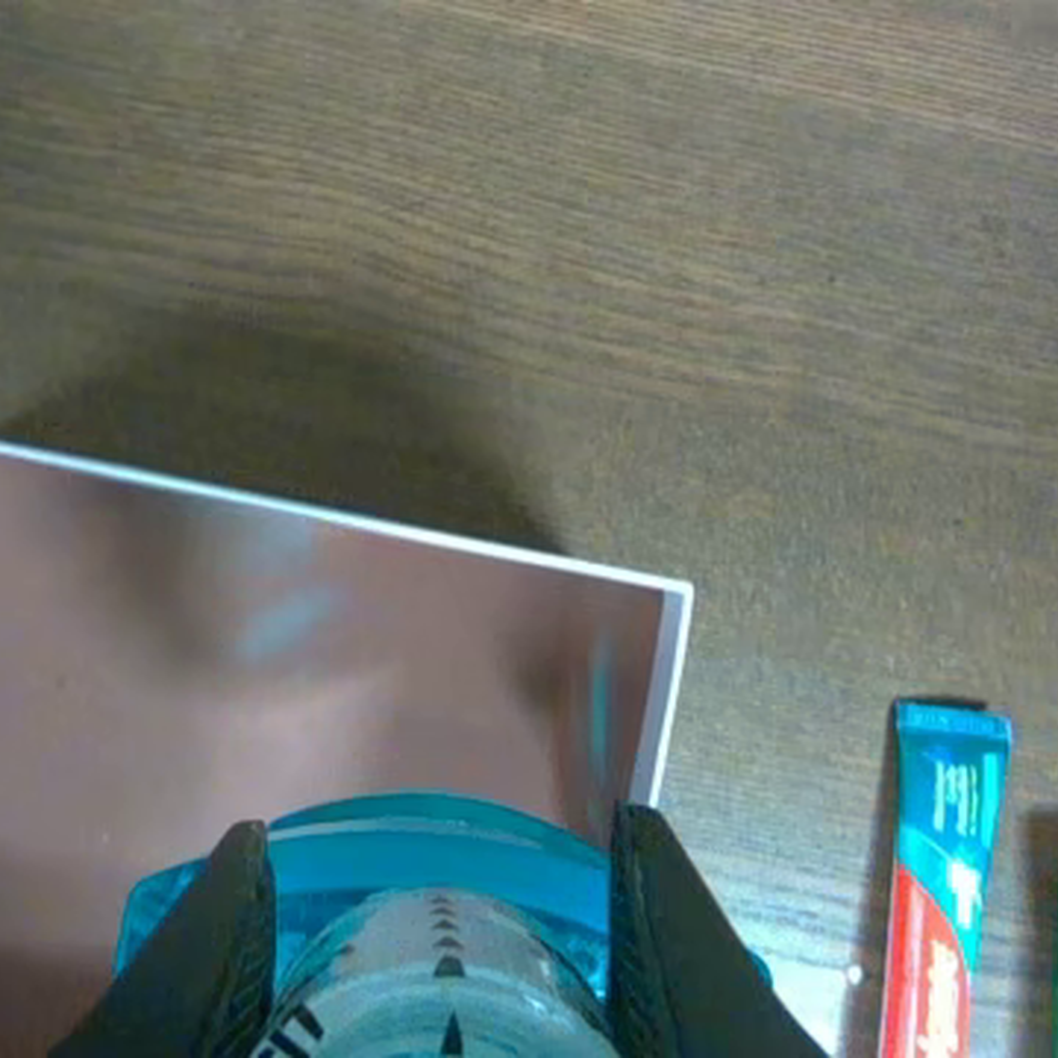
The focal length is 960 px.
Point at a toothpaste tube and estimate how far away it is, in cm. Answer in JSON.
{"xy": [950, 739], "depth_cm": 29.4}
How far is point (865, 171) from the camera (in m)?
0.304
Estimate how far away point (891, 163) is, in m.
0.304
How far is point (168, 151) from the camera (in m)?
0.290
